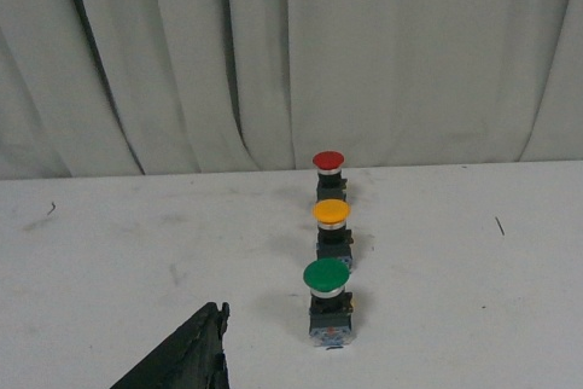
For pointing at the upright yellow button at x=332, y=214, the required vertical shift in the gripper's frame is down.
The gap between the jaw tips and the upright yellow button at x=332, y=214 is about 37.7 cm.
